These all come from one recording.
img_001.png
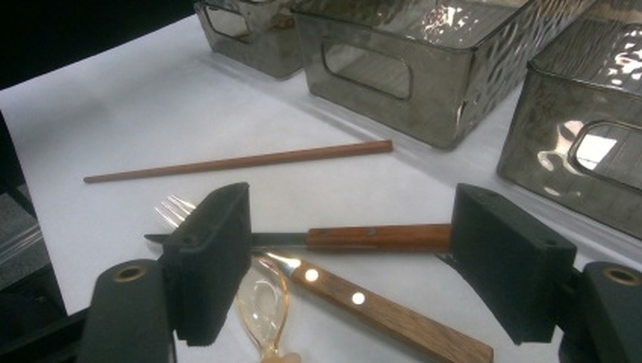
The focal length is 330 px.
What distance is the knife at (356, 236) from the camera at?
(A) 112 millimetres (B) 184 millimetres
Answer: (B)
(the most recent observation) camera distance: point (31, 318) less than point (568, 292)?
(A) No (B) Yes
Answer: (A)
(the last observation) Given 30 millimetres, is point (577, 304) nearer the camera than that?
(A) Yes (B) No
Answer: (B)
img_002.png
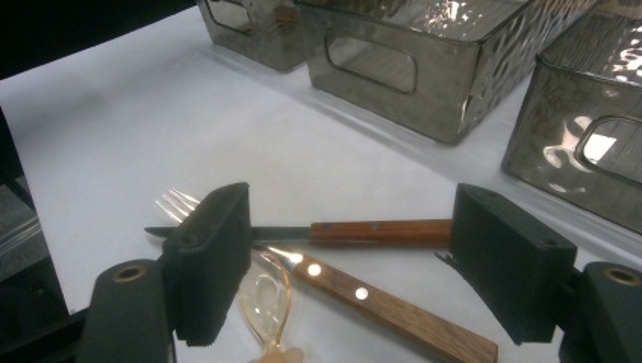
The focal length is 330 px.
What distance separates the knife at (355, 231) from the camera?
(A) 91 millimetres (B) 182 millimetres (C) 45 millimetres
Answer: (B)
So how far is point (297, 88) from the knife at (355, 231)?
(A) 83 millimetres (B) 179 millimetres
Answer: (B)
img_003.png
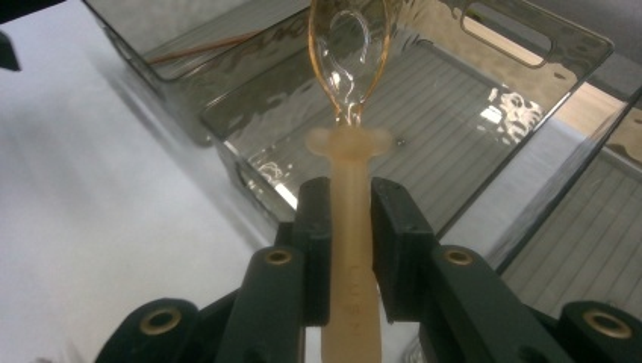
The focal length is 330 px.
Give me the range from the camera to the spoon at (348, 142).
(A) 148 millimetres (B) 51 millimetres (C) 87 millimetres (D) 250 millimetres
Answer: (C)
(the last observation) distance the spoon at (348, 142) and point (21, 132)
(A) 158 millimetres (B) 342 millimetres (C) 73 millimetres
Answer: (B)
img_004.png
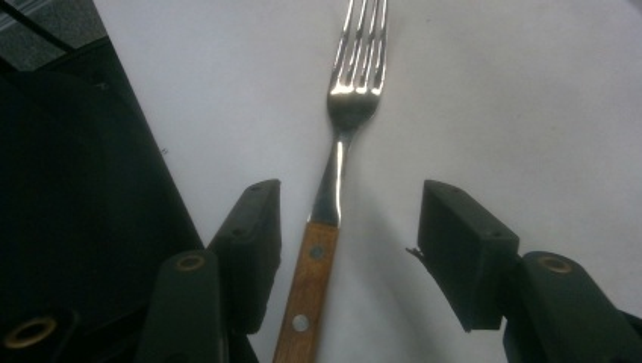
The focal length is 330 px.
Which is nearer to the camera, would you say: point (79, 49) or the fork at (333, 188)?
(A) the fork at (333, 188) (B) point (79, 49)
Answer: (A)
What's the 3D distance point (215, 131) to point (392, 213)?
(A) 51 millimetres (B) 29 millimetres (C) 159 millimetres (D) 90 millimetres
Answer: (D)
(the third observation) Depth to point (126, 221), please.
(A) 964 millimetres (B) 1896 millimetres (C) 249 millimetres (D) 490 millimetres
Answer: (C)
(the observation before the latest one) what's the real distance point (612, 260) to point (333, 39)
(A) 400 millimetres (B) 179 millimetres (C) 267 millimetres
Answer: (C)
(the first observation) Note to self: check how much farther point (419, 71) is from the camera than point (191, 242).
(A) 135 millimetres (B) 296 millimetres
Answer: (A)
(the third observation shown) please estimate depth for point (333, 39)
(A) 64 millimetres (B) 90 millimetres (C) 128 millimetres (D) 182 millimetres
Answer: (B)
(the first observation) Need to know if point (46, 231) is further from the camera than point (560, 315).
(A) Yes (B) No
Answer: (A)
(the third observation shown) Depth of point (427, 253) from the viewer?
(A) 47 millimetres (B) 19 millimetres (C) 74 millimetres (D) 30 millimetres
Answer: (C)
